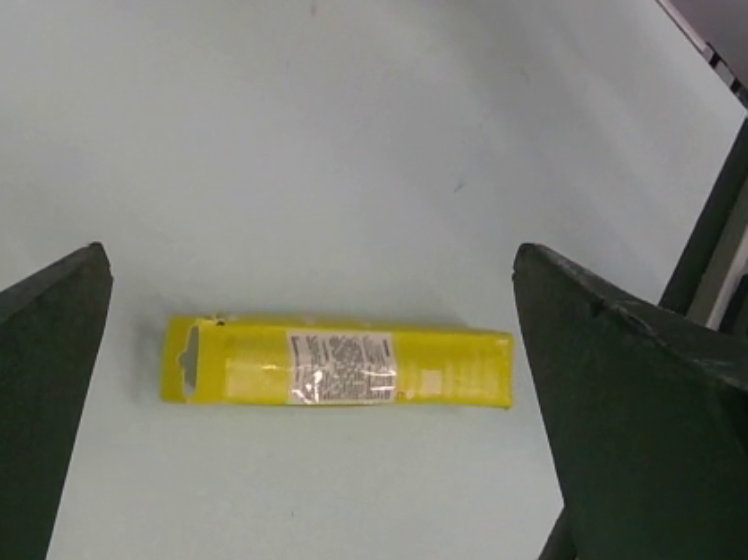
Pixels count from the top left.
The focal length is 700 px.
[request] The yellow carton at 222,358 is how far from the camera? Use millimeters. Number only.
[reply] 296
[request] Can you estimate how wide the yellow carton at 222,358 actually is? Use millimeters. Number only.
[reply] 39
